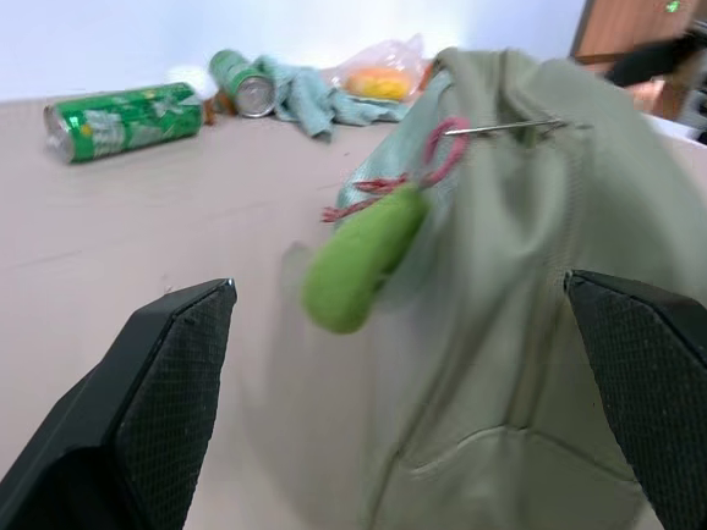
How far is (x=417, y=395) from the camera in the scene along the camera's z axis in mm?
126

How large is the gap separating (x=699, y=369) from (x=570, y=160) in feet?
0.241

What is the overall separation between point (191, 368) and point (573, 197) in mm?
96

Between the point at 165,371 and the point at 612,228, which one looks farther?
the point at 612,228

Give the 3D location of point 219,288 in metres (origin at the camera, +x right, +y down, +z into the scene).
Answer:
(-0.027, 0.005, 0.097)

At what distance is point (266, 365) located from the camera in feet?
0.868

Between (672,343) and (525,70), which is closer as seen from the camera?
(672,343)

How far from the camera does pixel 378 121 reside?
2.039 feet

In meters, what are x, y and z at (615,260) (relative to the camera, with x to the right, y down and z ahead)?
(0.061, -0.001, 0.111)

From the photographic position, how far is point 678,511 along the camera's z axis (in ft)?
0.220

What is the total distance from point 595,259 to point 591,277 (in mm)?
21

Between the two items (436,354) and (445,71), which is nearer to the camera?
(436,354)

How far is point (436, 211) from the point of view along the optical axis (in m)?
0.136

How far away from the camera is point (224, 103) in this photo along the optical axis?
0.591m

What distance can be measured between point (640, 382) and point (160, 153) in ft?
1.621

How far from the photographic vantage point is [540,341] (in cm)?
11.8

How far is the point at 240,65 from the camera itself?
0.605 metres

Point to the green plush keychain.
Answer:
(360, 260)
